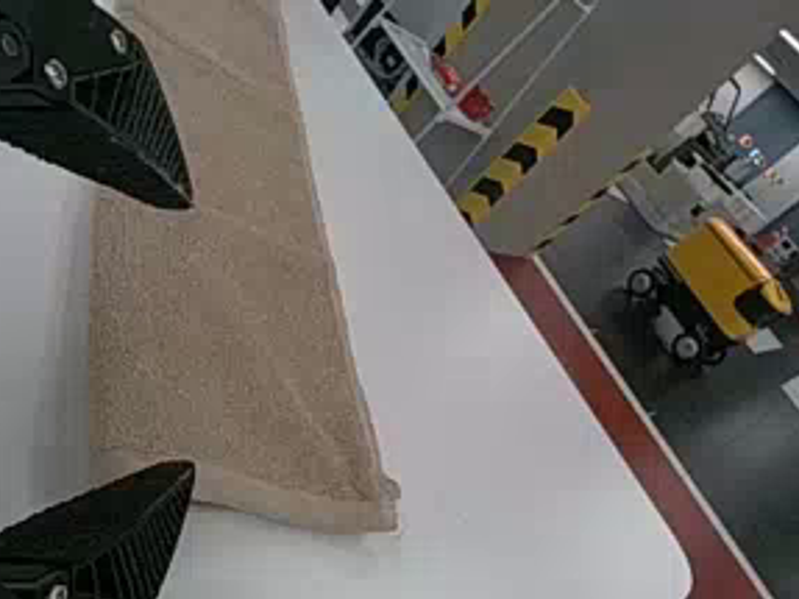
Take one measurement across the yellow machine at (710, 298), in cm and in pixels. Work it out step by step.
Real span: about 72.4 cm
Opposite edges: (675, 247), (740, 341)
Span in the image = sqrt((740 - 675)^2 + (341 - 247)^2) = 114 px
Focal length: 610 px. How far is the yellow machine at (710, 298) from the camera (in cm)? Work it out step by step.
Depth = focal length * real span / span in the image = 610 * 72.4 / 114 = 387.4 cm
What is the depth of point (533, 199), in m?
2.656
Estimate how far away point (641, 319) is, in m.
4.008
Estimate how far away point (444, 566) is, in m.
0.346
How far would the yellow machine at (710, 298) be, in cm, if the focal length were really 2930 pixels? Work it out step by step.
Depth = focal length * real span / span in the image = 2930 * 72.4 / 114 = 1860.8 cm
